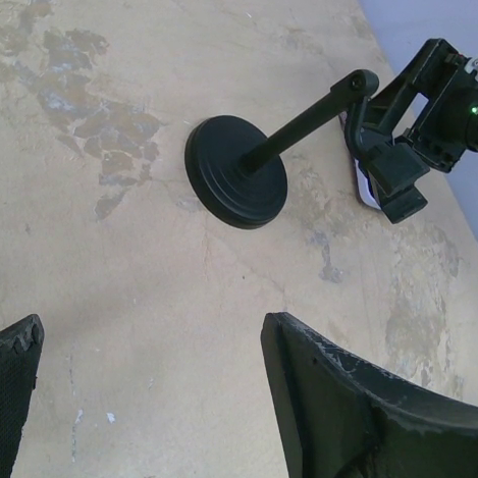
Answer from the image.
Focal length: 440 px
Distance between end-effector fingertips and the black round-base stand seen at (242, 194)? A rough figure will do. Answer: Approx. 0.26 m.
